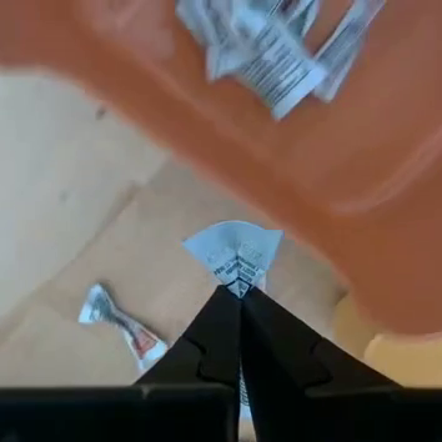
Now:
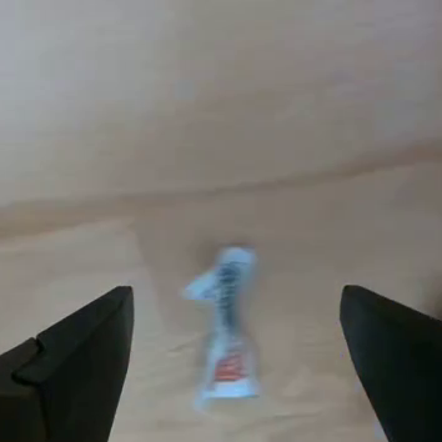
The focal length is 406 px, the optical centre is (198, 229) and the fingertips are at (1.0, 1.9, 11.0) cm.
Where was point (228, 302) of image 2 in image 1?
[109, 312]
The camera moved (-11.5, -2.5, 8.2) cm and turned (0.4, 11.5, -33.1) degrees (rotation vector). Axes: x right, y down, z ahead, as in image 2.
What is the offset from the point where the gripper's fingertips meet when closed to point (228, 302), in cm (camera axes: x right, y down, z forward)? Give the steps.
In image 1: (109, 312)
Lens distortion: small
Without the rotation = (109, 312) rotated by (-0.4, -11.5, 33.1) degrees = (-13, 230)
Shift in x = -13 - 228 = -241 px
Pixels from centre = -13 - 198 = -211 px
Depth = (focal length * move right - pixels from centre * move ahead) / shift = (406 * (-11.5) - (-211) * 8.2) / (-241) = (-4669 - (-1730.2)) / (-241) = -2938.8 / (-241) = 12.2 cm
Right of the camera = (x - centre x) * depth / focal length = (228 - 198) * 12.2 / 406 = 0.9 cm
Down from the camera = (y - centre y) * depth / focal length = (302 - 229) * 12.2 / 406 = 2.2 cm
Offset = (right, down, depth) - fingertips = (0.9, 2.2, 12.2) - (1.0, 1.9, 11.0) = (-0.1, 0.3, 1.2) cm
Between the fingers? maybe
